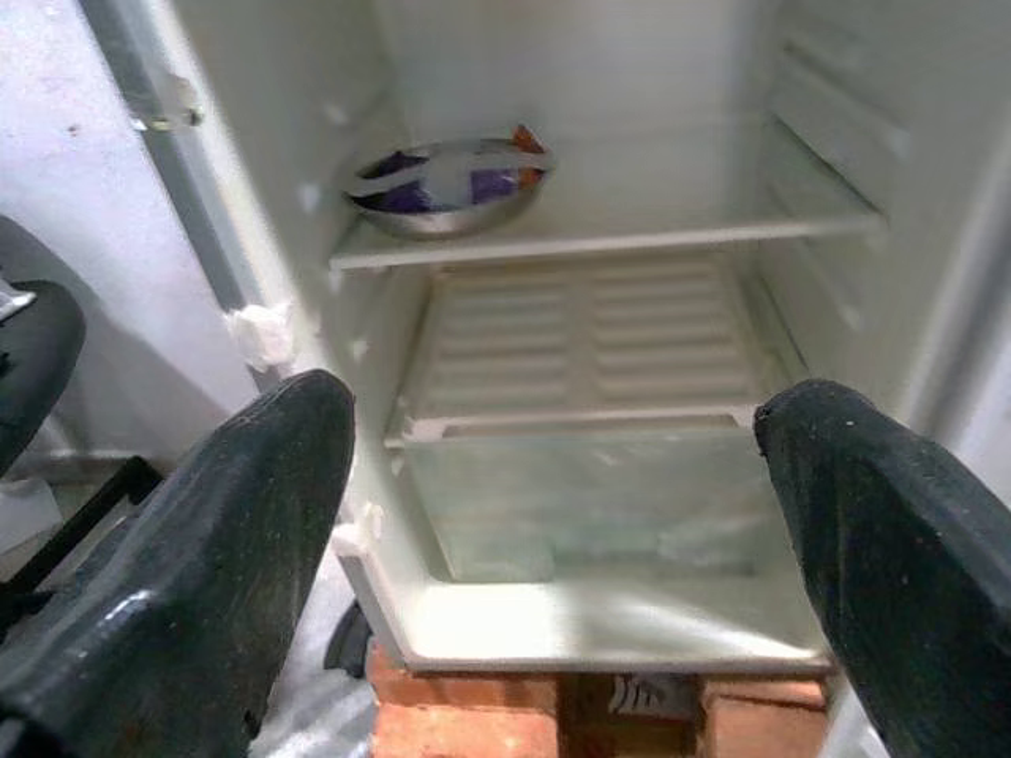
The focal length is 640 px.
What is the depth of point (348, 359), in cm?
48.5
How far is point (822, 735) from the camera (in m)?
0.587
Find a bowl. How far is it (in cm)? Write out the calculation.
Pixel: (446, 177)
Endpoints: (355, 206), (552, 168)
Size in the image = sqrt((552 - 355)^2 + (206 - 168)^2) = 201 px
Actual size: about 14.8 cm
Distance = focal length * actual size / size in the image = 640 * 14.8 / 201 = 47.1 cm
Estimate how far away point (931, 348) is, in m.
0.378
